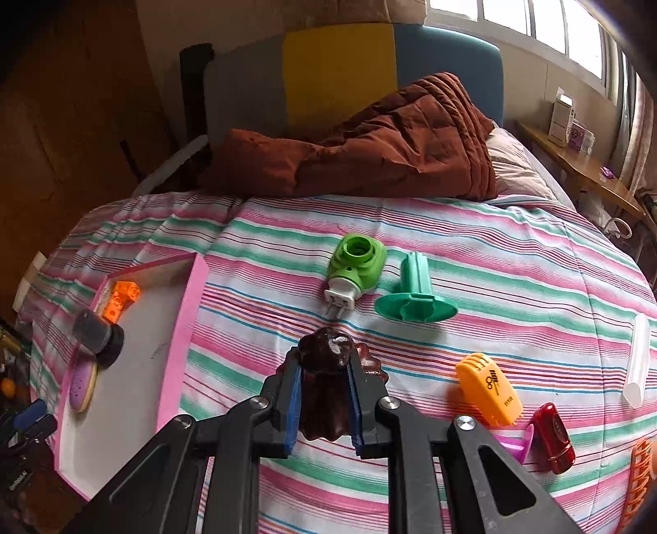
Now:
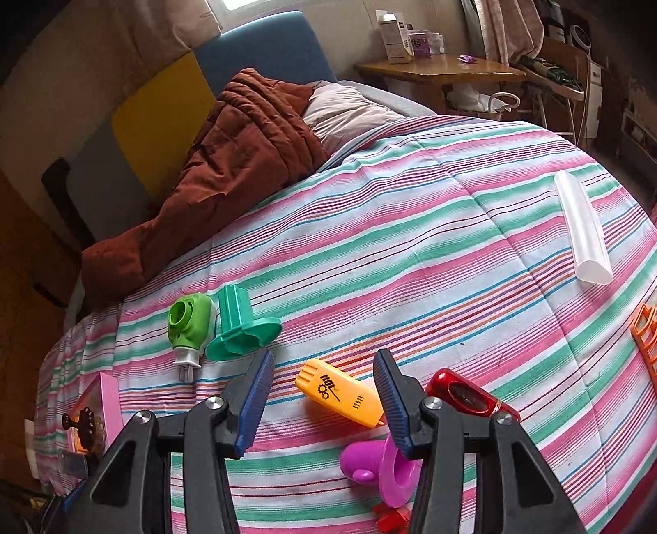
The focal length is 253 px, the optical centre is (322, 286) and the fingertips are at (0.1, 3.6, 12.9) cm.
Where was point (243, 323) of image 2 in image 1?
[432, 294]
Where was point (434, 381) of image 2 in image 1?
[543, 409]
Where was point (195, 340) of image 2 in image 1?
[365, 282]
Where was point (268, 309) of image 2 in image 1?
[438, 293]
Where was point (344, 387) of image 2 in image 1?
[503, 386]
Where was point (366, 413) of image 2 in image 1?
[510, 412]
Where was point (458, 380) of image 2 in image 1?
[557, 416]
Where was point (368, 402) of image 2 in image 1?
[513, 405]
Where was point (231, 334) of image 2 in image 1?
[421, 297]
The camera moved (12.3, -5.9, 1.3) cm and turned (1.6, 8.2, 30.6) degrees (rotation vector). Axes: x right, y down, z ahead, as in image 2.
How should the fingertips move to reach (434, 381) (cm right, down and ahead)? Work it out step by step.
Match in image 1: (543, 409)
Lens distortion: too large to triangulate
Depth by eye: about 14.3 cm
Right of the camera: about 7.2 cm
Down from the camera: about 6.1 cm
Offset = (right, down, depth) - fingertips = (7.2, 6.1, 14.3) - (0.1, 3.6, 12.9) = (7.1, 2.5, 1.4) cm
Is that point where the fingertips would close? no
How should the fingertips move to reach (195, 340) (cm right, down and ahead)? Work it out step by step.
Match in image 1: (365, 282)
Lens distortion: too large to triangulate
Depth by eye: about 21.5 cm
Right of the camera: about -12.1 cm
Down from the camera: about 5.1 cm
Offset = (right, down, depth) - fingertips = (-12.1, 5.1, 21.5) - (0.1, 3.6, 12.9) = (-12.2, 1.5, 8.6) cm
Is that point where the fingertips would close? no
